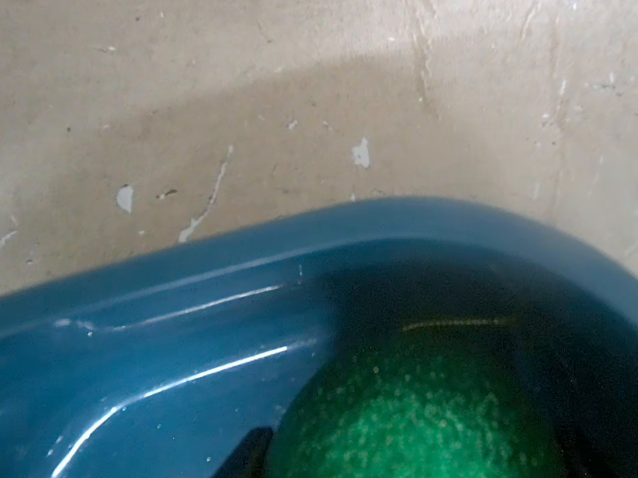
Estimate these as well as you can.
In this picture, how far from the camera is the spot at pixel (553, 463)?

2.9 in

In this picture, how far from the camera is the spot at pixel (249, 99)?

5.6 in

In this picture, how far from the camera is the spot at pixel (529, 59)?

4.9 in

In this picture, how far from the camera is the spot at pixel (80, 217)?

5.9 in

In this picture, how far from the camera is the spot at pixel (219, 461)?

5.0 in

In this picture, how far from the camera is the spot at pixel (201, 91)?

5.8 in

